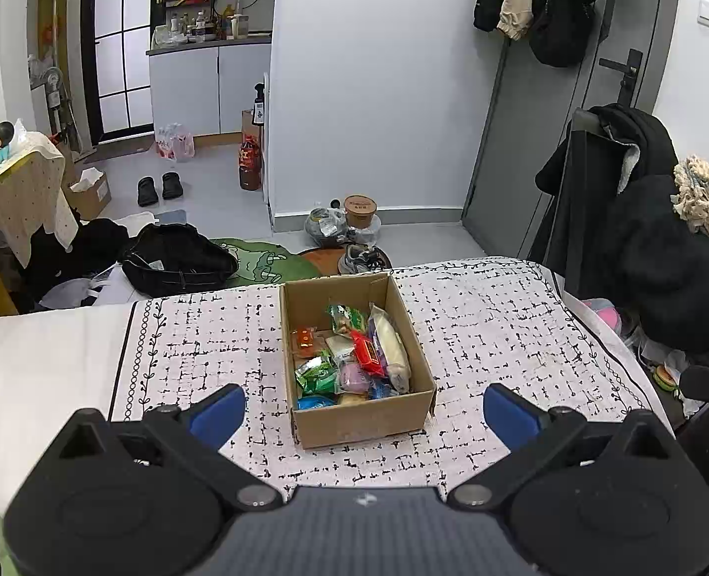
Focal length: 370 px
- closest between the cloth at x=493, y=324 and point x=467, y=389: Point x=467, y=389
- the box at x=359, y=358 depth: 0.431 m
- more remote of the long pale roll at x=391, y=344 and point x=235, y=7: Point x=235, y=7
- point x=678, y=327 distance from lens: 0.462 m
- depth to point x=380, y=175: 1.574 m
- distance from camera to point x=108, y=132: 2.442 m
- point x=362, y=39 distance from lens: 1.162 m
